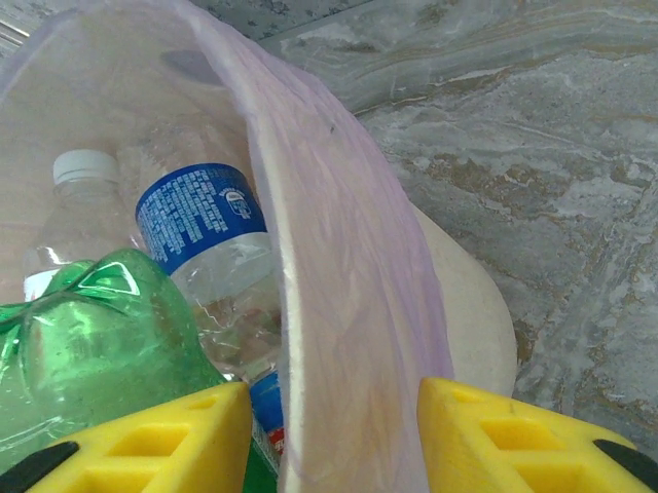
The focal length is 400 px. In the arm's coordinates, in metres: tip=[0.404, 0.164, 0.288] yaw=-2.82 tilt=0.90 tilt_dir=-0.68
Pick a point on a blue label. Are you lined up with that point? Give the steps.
Blue label: pixel (206, 244)
Where the gripper would land if lowered straight down: (528, 369)
Gap right in the picture ≈ -0.074 m
Gap up in the picture ≈ 0.055 m
Picture right, in the arm's axes = (cos(yaw), sin(yaw)) = (cos(-2.82), sin(-2.82)) = (-0.949, -0.316)
Picture up, in the arm's axes = (-sin(yaw), cos(yaw)) = (0.316, -0.949)
Move = gap right × picture right + gap up × picture up = -0.074 × (-0.949, -0.316) + 0.055 × (0.316, -0.949) = (0.088, -0.029) m
Target = tip + move = (0.404, 0.164) + (0.088, -0.029) = (0.492, 0.135) m
Distance to move = √(0.088² + (-0.029)²) = 0.093 m
Lined up (within 0.02 m)? 0.093 ≥ 0.02, so no
